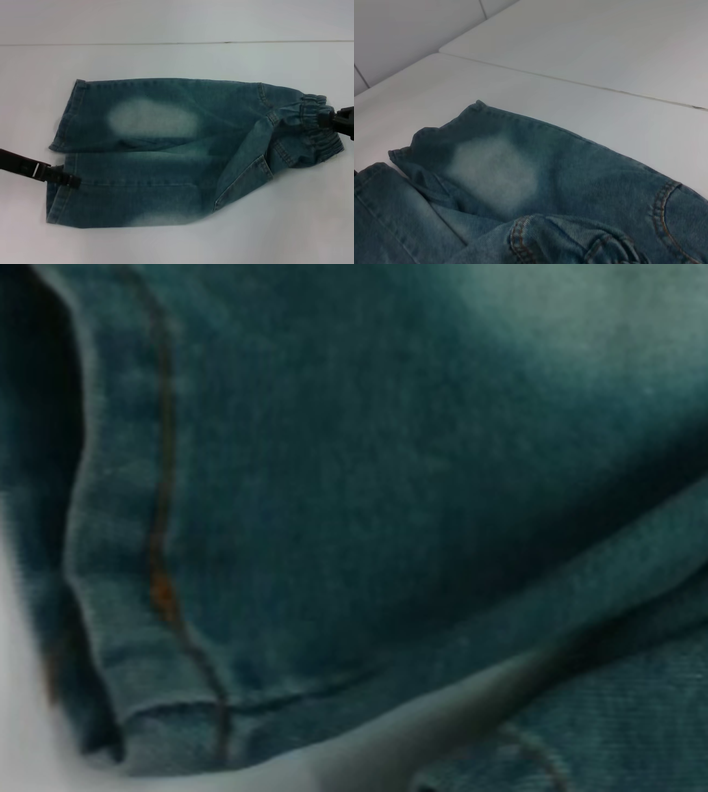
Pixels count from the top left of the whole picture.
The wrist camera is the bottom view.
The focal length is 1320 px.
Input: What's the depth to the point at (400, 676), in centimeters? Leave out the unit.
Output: 21.4
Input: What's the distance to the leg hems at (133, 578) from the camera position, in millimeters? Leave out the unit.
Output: 210
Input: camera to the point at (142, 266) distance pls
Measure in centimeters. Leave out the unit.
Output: 22.7
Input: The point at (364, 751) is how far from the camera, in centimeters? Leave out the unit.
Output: 22.3
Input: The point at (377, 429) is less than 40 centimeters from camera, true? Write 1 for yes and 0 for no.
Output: 1
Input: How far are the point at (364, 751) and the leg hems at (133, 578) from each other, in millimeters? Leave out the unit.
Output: 48
